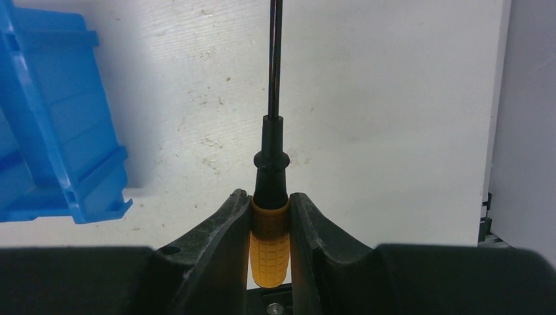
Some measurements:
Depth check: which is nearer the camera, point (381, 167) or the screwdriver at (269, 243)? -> That's the screwdriver at (269, 243).
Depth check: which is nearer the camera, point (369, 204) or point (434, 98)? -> That's point (434, 98).
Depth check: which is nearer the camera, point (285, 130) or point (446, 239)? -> That's point (285, 130).
